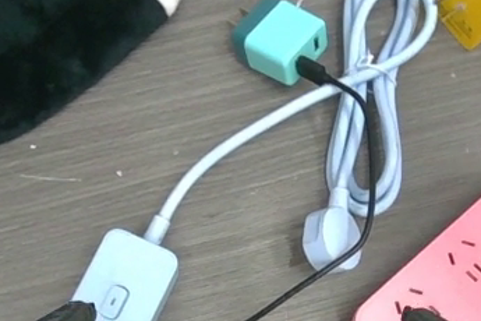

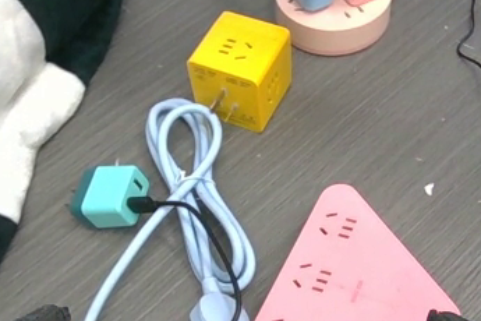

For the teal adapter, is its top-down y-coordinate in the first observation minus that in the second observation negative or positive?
negative

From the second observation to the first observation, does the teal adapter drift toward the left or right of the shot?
right

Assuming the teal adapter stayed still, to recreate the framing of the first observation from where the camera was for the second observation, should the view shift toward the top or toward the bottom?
toward the bottom

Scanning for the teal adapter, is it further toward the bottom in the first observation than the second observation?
no

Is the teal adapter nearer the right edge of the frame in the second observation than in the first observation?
no

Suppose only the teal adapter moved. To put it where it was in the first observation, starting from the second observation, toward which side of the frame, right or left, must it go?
right

